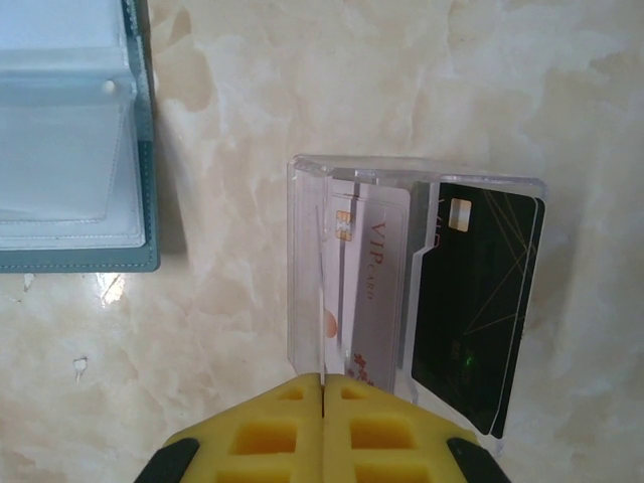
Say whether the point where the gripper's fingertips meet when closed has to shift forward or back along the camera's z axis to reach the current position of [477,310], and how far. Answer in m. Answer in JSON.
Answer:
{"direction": "forward", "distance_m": 0.045}

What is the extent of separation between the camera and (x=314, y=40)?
0.165 metres

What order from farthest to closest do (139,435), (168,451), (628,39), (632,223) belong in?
(139,435), (632,223), (628,39), (168,451)

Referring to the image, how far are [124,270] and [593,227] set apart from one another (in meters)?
0.217

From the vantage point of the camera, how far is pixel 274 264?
0.191 meters

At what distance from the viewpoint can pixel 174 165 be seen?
0.589 ft

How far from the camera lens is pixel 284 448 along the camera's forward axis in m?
0.072

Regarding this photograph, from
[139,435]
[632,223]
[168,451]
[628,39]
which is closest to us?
[168,451]

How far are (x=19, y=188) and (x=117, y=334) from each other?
8.5 centimetres

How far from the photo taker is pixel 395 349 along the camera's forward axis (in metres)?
0.149

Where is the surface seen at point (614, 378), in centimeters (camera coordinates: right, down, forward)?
(15.3, 7.0, 20.5)

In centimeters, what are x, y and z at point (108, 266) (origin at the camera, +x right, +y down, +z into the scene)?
(-9.6, 0.9, 17.6)

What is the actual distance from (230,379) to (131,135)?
129 mm

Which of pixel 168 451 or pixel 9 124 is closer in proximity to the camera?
pixel 168 451

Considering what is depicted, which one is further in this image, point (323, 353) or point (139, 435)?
point (139, 435)

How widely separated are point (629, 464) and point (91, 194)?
0.998ft

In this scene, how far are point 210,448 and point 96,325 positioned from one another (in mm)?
172

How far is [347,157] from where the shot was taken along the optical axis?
0.177 meters

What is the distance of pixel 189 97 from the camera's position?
0.562 ft

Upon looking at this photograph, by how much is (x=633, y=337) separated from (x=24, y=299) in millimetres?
310

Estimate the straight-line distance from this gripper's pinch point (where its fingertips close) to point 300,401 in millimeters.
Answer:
18

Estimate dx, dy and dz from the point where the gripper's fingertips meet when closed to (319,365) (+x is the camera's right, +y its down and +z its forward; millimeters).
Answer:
(-2, 21, 94)

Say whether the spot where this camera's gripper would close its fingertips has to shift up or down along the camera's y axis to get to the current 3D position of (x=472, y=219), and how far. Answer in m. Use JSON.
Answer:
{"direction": "up", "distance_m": 0.044}

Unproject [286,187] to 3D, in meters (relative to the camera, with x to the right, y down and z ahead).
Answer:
(-0.016, -0.027, 0.181)

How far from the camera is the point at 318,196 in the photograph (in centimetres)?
16.6

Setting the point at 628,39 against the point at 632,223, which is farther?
the point at 632,223

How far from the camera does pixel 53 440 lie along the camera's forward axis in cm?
22.2
